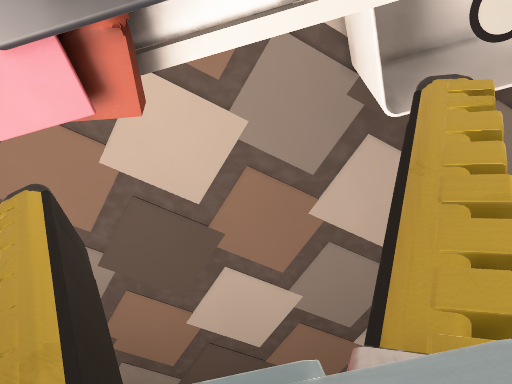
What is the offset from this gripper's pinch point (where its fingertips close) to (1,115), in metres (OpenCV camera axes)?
(-0.162, -0.045, 0.166)

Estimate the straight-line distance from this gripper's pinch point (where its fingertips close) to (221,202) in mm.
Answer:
1217

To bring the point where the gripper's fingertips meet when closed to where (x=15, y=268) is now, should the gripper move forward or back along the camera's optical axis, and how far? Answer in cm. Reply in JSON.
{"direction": "back", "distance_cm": 3.8}

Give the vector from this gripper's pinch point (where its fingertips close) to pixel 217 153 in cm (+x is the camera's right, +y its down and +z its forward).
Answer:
(-9.8, -9.9, 111.6)

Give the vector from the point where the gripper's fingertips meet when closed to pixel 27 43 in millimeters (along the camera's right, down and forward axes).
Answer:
(-129, -82, 133)

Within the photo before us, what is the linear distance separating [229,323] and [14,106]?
1.433 m

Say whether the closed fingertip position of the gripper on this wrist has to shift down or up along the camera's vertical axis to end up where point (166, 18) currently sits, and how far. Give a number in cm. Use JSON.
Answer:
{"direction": "up", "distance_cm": 11.2}

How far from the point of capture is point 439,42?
3.656ft

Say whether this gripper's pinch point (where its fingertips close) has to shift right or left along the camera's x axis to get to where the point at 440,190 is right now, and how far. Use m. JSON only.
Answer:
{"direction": "right", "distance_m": 0.040}

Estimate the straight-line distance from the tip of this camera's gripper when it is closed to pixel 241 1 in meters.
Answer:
0.211

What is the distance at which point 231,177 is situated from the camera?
4.287ft

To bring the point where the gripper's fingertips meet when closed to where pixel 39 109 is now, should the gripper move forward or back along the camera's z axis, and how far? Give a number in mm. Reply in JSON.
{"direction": "forward", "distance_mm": 165}

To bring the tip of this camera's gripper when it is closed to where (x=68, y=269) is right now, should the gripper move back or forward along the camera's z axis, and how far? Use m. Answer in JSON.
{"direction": "back", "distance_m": 0.033}

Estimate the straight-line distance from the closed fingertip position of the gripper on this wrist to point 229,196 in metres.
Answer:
1.198

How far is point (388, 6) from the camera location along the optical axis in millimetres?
1062

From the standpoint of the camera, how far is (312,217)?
139.4cm

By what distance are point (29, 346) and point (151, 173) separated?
122.7cm

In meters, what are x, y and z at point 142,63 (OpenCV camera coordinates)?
(-0.081, -0.092, 0.332)

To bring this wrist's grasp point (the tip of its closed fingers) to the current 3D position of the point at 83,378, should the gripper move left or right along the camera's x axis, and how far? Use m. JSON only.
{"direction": "left", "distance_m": 0.023}

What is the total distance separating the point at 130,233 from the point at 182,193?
0.715ft
